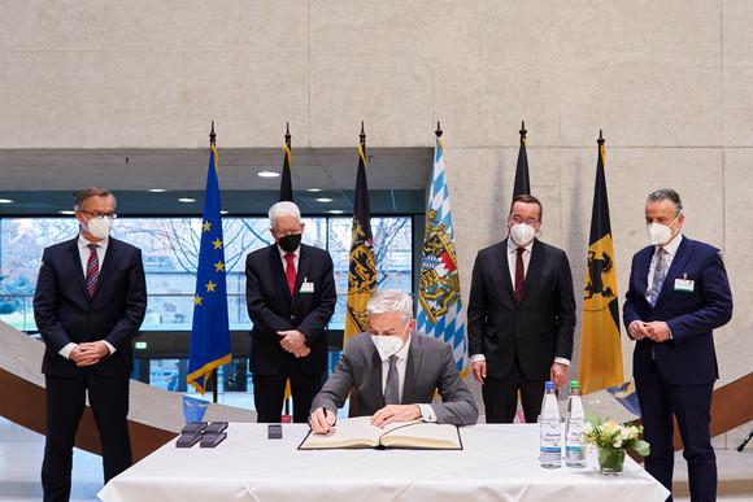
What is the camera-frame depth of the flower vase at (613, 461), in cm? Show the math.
Edge pixels: (598, 460), (624, 460)
True span across the view: about 7.1 cm
Span in the image = 624 - 598 = 26 px
Focal length: about 690 px
Depth = focal length * true span / span in the image = 690 * 7.1 / 26 = 188.4 cm
